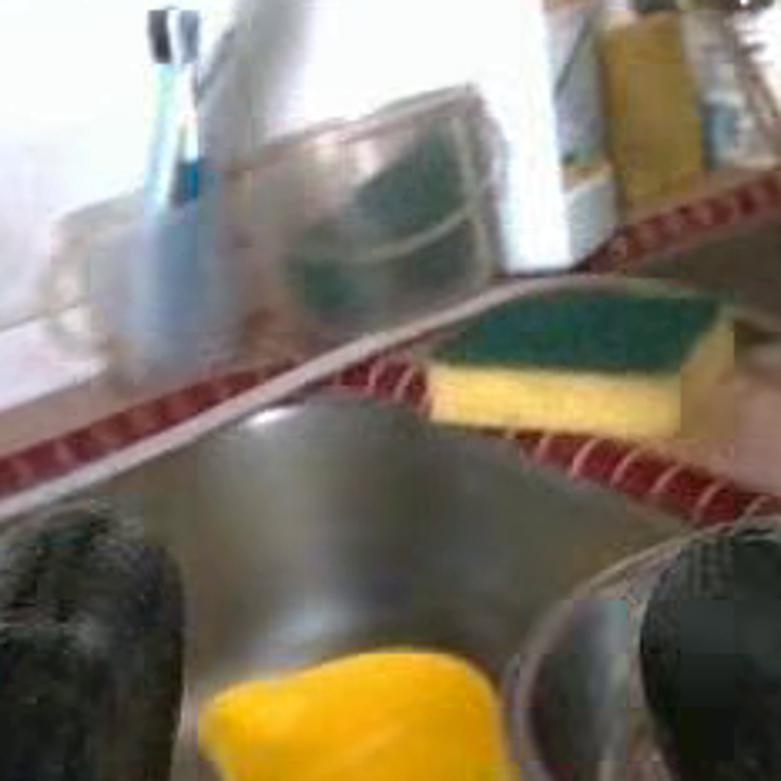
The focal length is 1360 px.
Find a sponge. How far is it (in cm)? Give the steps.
Pixel: (598, 360)
Edges: (430, 363), (729, 363)
Span in the image = 729 - 430 = 299 px
Actual span: about 10.8 cm
Distance from the camera = focal length * actual span / span in the image = 1360 * 10.8 / 299 = 49.1 cm
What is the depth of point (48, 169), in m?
0.621
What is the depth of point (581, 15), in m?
0.633
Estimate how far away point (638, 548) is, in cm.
45.7
